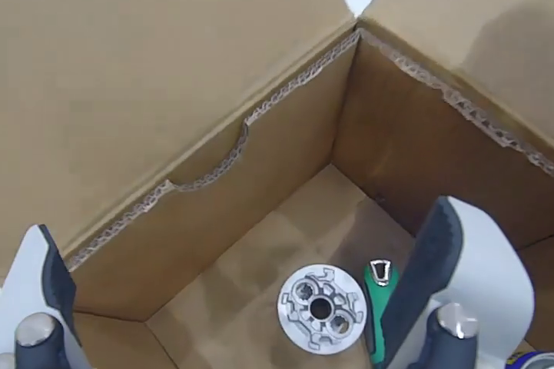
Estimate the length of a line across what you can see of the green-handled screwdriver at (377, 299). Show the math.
Physical size ≈ 7.0 cm
Edge pixels: (369, 352), (384, 259)
Size in the image = √((384 - 369)² + (352 - 259)²) = 94 px
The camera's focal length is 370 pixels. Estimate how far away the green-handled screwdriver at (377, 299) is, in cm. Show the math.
Distance from the camera = focal length × physical size / size in the image = 370 × 7.0 / 94 = 27.6 cm
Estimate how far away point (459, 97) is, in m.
0.184
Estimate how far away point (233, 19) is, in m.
0.178
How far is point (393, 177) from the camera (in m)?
0.283
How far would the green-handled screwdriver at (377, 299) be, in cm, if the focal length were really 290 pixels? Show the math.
Distance from the camera = focal length × physical size / size in the image = 290 × 7.0 / 94 = 21.6 cm
